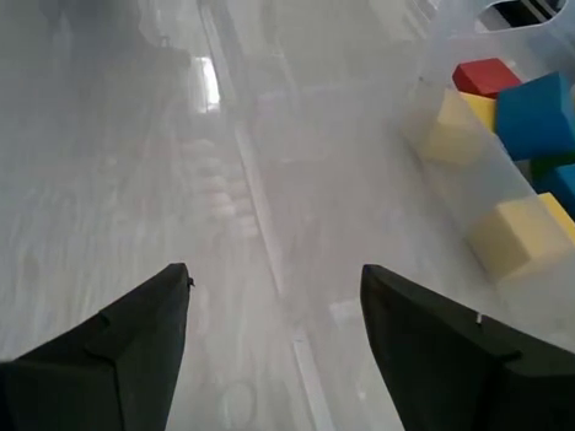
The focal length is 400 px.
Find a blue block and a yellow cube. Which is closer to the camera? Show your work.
Blue block: at (536, 109), depth ≈ 20.5 cm
Yellow cube: at (517, 241), depth ≈ 18.3 cm
Compare the depths: 18.3 < 20.5
Closer: yellow cube
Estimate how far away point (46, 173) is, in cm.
24.6
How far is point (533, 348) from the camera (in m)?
0.062
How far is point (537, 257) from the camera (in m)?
0.177
